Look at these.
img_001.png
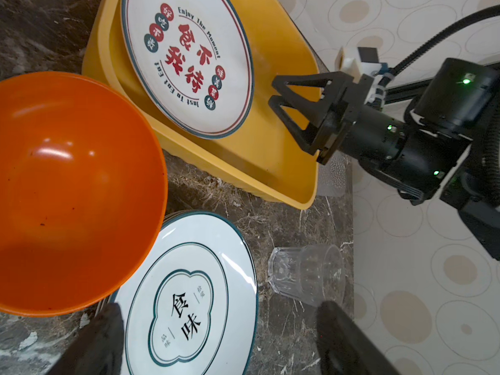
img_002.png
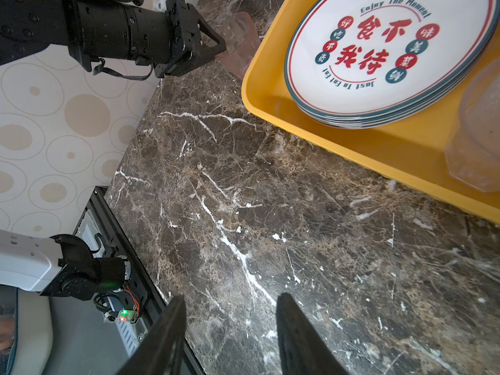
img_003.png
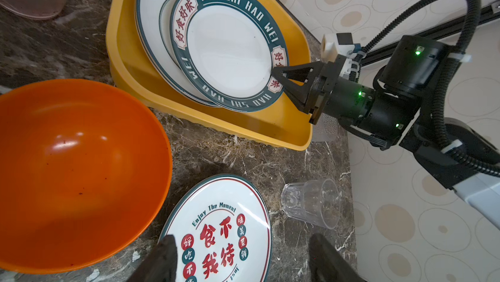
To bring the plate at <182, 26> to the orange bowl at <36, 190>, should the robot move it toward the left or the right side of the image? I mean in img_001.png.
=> left
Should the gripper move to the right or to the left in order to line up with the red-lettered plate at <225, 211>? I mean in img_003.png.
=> left
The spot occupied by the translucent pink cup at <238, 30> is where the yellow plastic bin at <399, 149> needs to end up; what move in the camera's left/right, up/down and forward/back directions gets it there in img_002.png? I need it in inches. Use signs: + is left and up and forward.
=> (+6.9, +7.7, +4.0)
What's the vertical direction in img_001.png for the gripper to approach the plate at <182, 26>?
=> up
